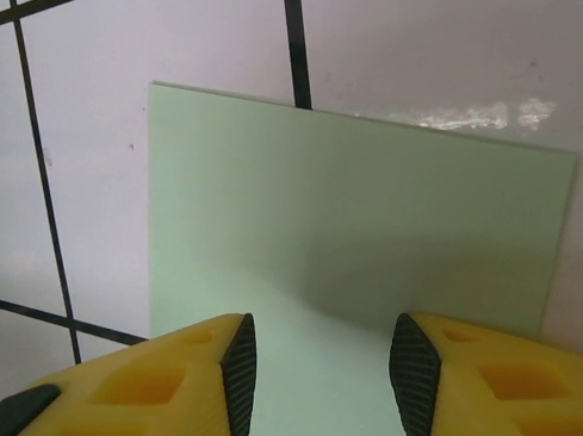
gripper to the sheet at (357, 217) move?? left right up down fwd back
Measure in mm. -> Right by 5 mm / up by 21 mm / forward by 10 mm.
